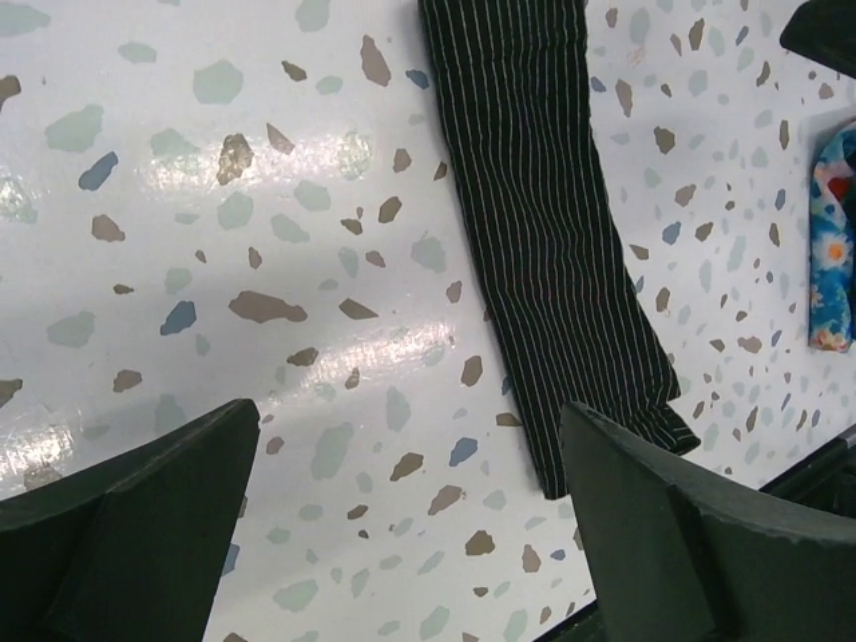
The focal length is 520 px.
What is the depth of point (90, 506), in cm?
7.5
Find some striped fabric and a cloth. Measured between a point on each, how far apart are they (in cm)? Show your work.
Striped fabric: at (578, 340), depth ~ 28.5 cm
Cloth: at (831, 213), depth ~ 39.0 cm
Offset in the image plane ~ 24.0 cm
Depth offset = 39.0 - 28.5 = 10.5 cm
Straight-line distance = sqrt(offset in the image plane**2 + depth offset**2) = sqrt(24.0**2 + 10.5**2) = 26.2 cm
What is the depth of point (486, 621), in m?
0.293
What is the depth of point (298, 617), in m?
0.238
